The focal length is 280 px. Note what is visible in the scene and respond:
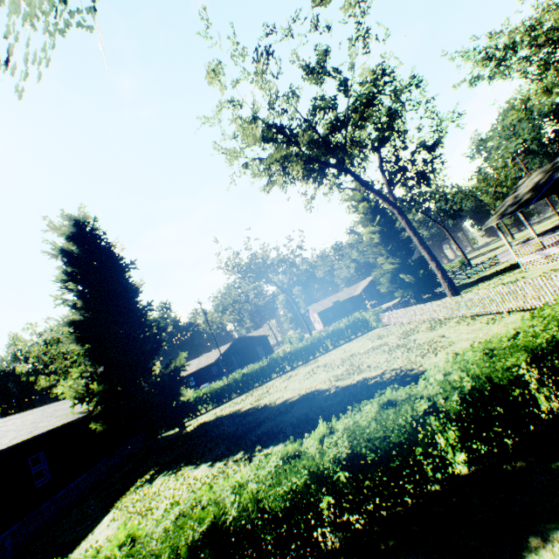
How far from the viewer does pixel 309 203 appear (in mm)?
28328

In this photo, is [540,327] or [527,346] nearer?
[527,346]

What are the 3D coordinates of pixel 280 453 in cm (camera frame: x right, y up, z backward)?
(3, -337, -541)

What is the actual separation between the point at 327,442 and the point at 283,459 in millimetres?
924

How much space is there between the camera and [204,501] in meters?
4.80

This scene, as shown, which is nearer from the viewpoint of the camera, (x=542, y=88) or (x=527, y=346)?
(x=527, y=346)

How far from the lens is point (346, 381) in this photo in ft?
49.6

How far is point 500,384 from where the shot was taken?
500cm

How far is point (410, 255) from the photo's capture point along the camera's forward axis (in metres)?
32.0

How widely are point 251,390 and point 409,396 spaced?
24.3 m

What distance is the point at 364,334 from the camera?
28672 millimetres

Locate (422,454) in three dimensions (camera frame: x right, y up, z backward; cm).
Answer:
(243, -298, -475)

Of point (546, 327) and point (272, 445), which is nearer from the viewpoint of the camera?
point (546, 327)

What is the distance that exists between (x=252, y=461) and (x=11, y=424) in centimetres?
1764

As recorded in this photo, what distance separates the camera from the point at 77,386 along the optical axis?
19484mm

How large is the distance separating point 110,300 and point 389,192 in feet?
75.3

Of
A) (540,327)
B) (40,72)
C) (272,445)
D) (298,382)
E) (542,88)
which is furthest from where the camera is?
(542,88)

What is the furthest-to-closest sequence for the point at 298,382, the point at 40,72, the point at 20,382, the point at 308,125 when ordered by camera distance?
the point at 20,382
the point at 298,382
the point at 308,125
the point at 40,72

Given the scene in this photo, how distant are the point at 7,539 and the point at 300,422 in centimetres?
1418

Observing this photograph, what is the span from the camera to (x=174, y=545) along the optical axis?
4.26 metres

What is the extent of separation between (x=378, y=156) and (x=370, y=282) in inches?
1637

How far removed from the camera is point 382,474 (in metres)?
4.52

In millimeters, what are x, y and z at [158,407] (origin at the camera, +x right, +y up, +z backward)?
(-8731, -9235, -20172)
